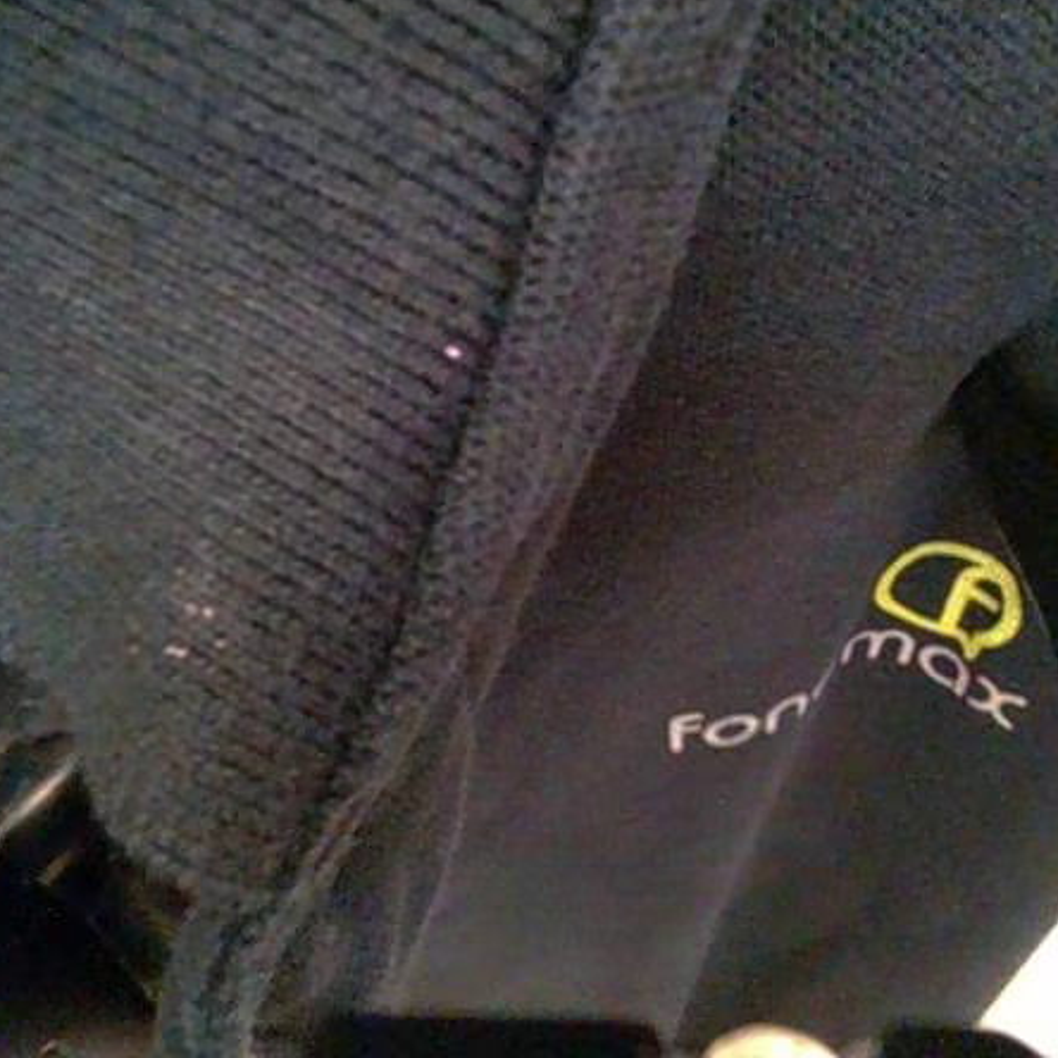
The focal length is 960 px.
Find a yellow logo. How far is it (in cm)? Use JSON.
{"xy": [985, 587], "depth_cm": 11.6}
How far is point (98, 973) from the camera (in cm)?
6.5
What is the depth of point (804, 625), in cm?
12.1
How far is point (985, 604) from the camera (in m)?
0.118
